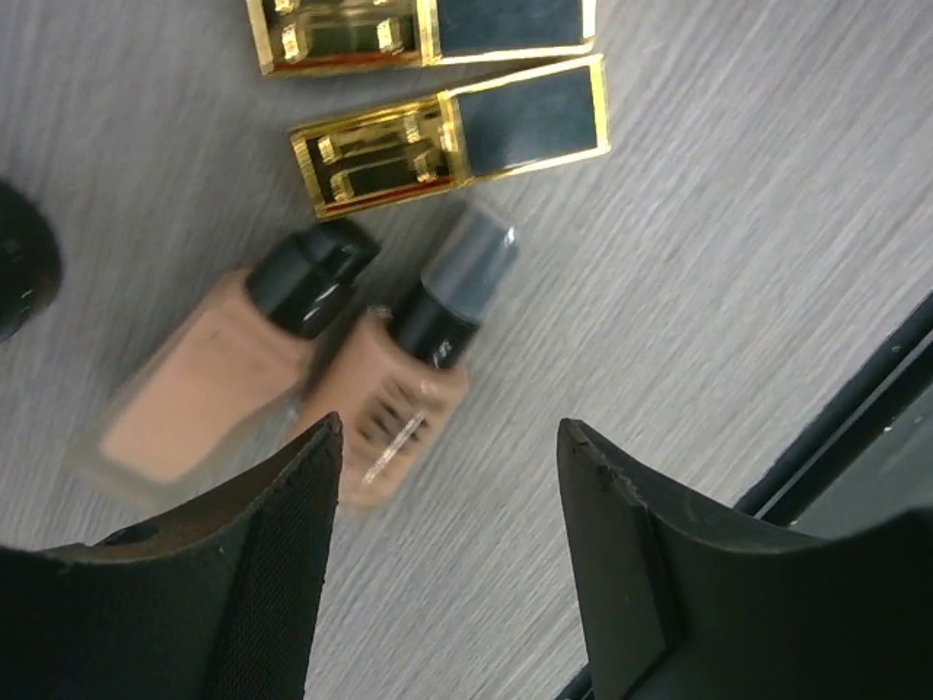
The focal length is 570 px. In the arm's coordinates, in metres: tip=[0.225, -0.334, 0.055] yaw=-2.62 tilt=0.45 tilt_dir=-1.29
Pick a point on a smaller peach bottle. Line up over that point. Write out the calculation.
Smaller peach bottle: pixel (392, 393)
Spot straight below the gripper: (451, 405)
Gap right in the image: about -0.015 m
Gap up in the image: about 0.005 m
Image right, in the arm's axes = (cos(yaw), sin(yaw)) = (cos(-2.62), sin(-2.62)) = (-0.867, -0.498)
Image up, in the arm's axes = (-sin(yaw), cos(yaw)) = (0.498, -0.867)
Move = gap right * image right + gap up * image up = -0.015 * (-0.867, -0.498) + 0.005 * (0.498, -0.867) = (0.015, 0.003) m
Target = tip + move = (0.225, -0.334) + (0.015, 0.003) = (0.240, -0.331) m
Distance to move = sqrt(0.015^2 + 0.003^2) = 0.015 m
Lined up before the move (within 0.02 m)? 0.015 < 0.02, so yes
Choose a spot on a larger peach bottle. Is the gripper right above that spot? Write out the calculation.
Larger peach bottle: pixel (204, 394)
Spot straight below the gripper: (451, 405)
Gap right in the image: about -0.064 m
Gap up in the image: about 0.008 m
Image right, in the arm's axes = (cos(yaw), sin(yaw)) = (cos(-2.62), sin(-2.62)) = (-0.867, -0.498)
Image up, in the arm's axes = (-sin(yaw), cos(yaw)) = (0.498, -0.867)
Move = gap right * image right + gap up * image up = -0.064 * (-0.867, -0.498) + 0.008 * (0.498, -0.867) = (0.059, 0.025) m
Target = tip + move = (0.225, -0.334) + (0.059, 0.025) = (0.284, -0.309) m
Distance to move = sqrt(0.059^2 + 0.025^2) = 0.064 m
Lined up (within 0.02 m)? 0.064 >= 0.02, so no
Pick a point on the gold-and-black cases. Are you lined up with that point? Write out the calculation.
Gold-and-black cases: pixel (445, 148)
Spot straight below the gripper: (451, 405)
Gap right in the image: about 0.000 m
Gap up in the image: about 0.067 m
Image right, in the arm's axes = (cos(yaw), sin(yaw)) = (cos(-2.62), sin(-2.62)) = (-0.867, -0.498)
Image up, in the arm's axes = (-sin(yaw), cos(yaw)) = (0.498, -0.867)
Move = gap right * image right + gap up * image up = 0.000 * (-0.867, -0.498) + 0.067 * (0.498, -0.867) = (0.033, -0.058) m
Target = tip + move = (0.225, -0.334) + (0.033, -0.058) = (0.258, -0.392) m
Distance to move = sqrt(0.033^2 + (-0.058)^2) = 0.067 m
Lined up (within 0.02 m)? 0.067 >= 0.02, so no
